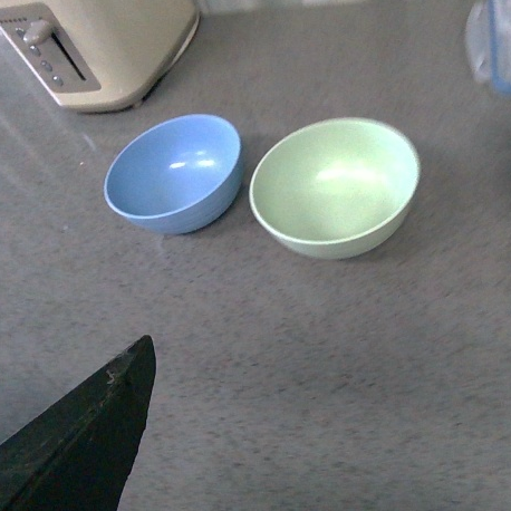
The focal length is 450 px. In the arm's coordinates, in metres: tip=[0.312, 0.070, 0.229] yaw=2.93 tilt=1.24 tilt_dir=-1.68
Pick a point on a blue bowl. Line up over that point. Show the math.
Blue bowl: at (174, 181)
Spot straight below the gripper: below the image
Gap right in the image ≈ -0.180 m
Gap up in the image ≈ 0.294 m
Image right, in the arm's axes = (cos(yaw), sin(yaw)) = (cos(2.93), sin(2.93)) = (-0.978, 0.210)
Image up, in the arm's axes = (-sin(yaw), cos(yaw)) = (-0.210, -0.978)
Move = gap right × image right + gap up × image up = -0.180 × (-0.978, 0.210) + 0.294 × (-0.210, -0.978) = (0.114, -0.325) m
Target = tip + move = (0.312, 0.070) + (0.114, -0.325) = (0.426, -0.255) m
Length of the move = √(0.114² + (-0.325)²) = 0.344 m
Lined up before the move (within 0.02 m)? 0.344 ≥ 0.02, so no
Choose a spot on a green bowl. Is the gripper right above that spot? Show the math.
Green bowl: at (333, 187)
Spot straight below the gripper: below the image
Gap right in the image ≈ -0.021 m
Gap up in the image ≈ 0.251 m
Image right, in the arm's axes = (cos(yaw), sin(yaw)) = (cos(2.93), sin(2.93)) = (-0.978, 0.210)
Image up, in the arm's axes = (-sin(yaw), cos(yaw)) = (-0.210, -0.978)
Move = gap right × image right + gap up × image up = -0.021 × (-0.978, 0.210) + 0.251 × (-0.210, -0.978) = (-0.032, -0.250) m
Target = tip + move = (0.312, 0.070) + (-0.032, -0.250) = (0.280, -0.180) m
Length of the move = √((-0.032)² + (-0.250)²) = 0.252 m
Lined up (within 0.02 m)? 0.252 ≥ 0.02, so no
